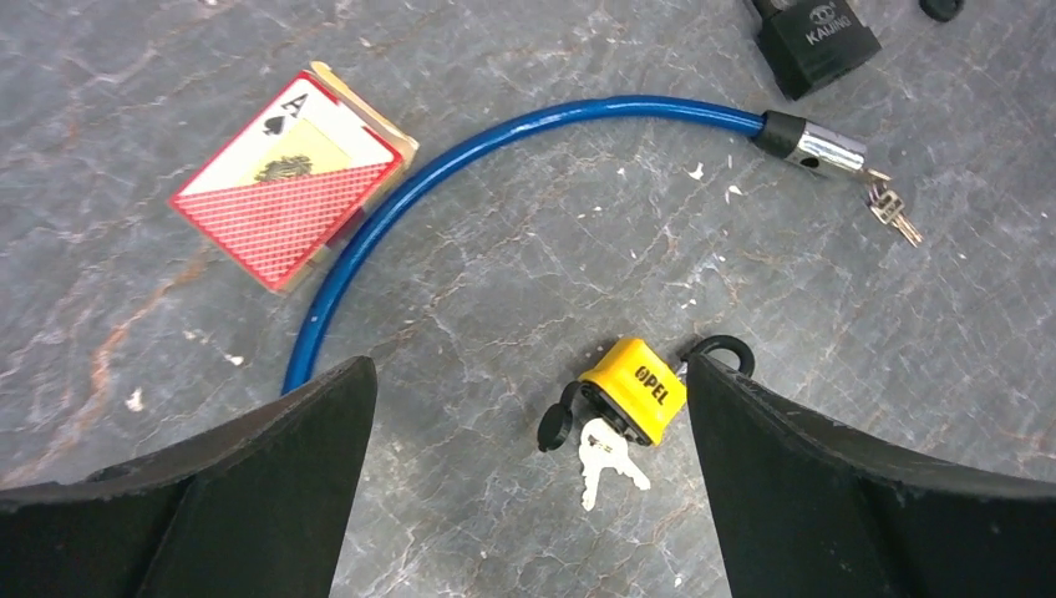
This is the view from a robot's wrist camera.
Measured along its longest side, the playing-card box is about 96 mm.
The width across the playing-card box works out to 68 mm.
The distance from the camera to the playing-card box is 255 mm.
